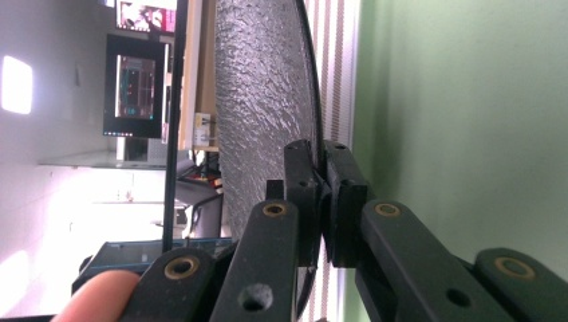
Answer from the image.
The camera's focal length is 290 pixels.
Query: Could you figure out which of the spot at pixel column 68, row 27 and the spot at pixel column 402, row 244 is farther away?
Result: spot at pixel column 68, row 27
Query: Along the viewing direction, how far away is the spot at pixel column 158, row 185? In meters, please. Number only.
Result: 4.66
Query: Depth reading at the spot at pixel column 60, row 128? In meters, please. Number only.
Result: 4.09
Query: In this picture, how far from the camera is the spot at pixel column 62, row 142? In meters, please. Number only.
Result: 4.13
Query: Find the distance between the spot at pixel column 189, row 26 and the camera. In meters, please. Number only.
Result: 1.53
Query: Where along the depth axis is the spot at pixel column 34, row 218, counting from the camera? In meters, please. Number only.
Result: 3.72
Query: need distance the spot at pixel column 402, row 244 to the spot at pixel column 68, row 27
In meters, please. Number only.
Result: 5.28
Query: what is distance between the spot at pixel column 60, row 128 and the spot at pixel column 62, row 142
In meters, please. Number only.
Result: 0.21
